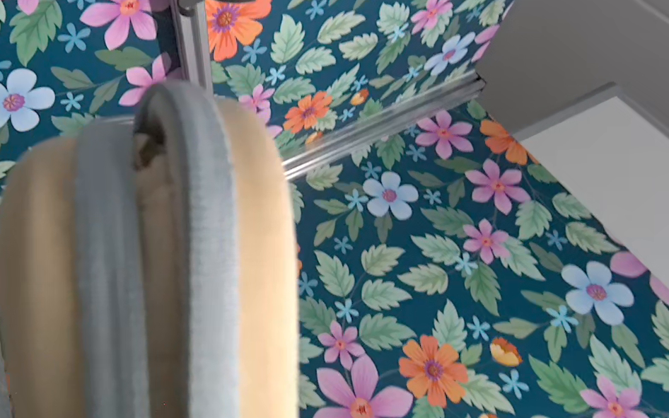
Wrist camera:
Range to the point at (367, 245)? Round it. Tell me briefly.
I'd say 0.85 m.
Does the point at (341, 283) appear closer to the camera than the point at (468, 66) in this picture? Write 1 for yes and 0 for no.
1
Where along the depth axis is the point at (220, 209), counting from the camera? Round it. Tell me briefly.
0.06 m from the camera.
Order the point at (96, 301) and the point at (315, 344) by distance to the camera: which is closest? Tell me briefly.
The point at (96, 301), it seems.
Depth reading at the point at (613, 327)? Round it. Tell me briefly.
That's 0.85 m.
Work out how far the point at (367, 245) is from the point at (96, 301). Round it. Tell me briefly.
I'd say 0.80 m.
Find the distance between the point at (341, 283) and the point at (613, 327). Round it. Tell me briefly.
0.37 m
